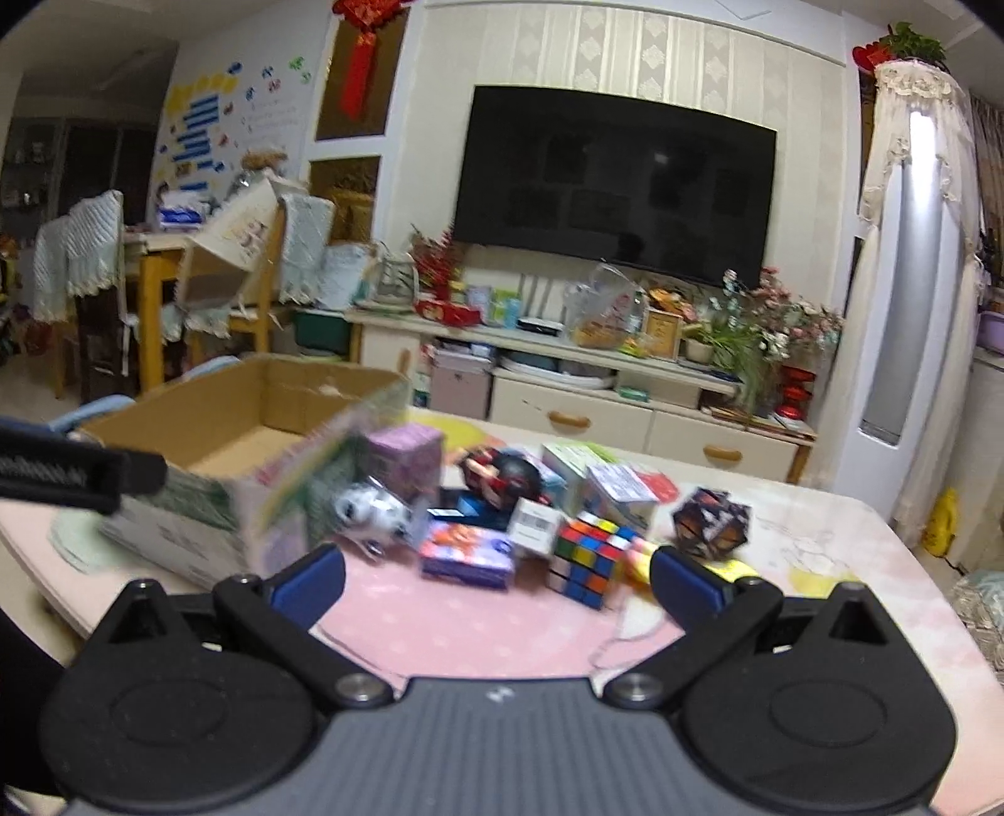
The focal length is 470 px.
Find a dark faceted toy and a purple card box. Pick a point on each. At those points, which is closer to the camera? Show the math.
Dark faceted toy: at (712, 521), depth ≈ 40.7 cm
Purple card box: at (467, 553), depth ≈ 35.3 cm
Comparison: 35.3 < 40.7
Closer to the camera: purple card box
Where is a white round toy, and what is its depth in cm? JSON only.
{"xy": [371, 512], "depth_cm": 36.1}
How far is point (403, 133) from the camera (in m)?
1.608
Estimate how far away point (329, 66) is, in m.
1.540
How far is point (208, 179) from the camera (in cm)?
189.4
